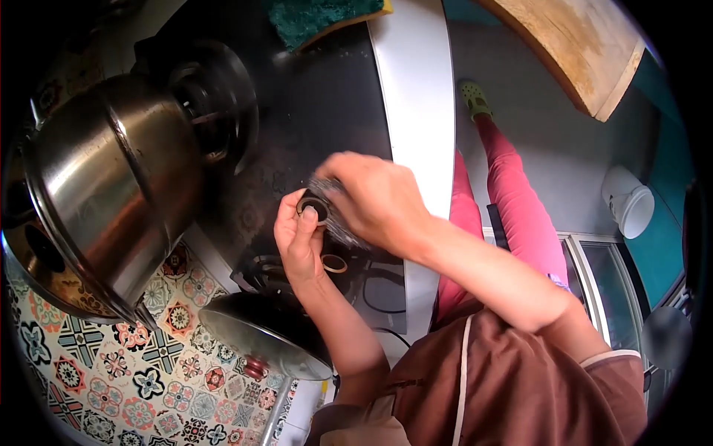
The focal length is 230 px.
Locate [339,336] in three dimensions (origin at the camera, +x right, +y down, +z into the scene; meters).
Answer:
(-0.018, 0.150, 0.317)

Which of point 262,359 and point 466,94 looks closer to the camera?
point 262,359

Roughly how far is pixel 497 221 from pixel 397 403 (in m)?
0.378

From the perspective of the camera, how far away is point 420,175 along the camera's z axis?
24.2 centimetres

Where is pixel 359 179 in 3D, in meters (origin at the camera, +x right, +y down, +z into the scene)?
(0.007, -0.045, 0.181)

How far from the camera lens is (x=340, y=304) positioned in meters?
0.324

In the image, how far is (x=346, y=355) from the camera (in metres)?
0.310

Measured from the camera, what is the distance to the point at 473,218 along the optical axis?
0.567 m

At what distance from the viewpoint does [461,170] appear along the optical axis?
76.1 cm

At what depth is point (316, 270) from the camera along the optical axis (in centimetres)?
30.9

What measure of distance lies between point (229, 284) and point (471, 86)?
1073mm

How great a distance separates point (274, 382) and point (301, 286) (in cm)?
70.0

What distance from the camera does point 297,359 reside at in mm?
684

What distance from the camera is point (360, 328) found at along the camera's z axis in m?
0.320

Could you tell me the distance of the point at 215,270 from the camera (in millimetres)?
540

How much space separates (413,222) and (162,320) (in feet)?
1.800

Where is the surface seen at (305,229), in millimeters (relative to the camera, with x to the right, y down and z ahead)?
(-52, -7, 258)

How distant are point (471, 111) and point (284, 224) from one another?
833mm

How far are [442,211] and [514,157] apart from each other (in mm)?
453
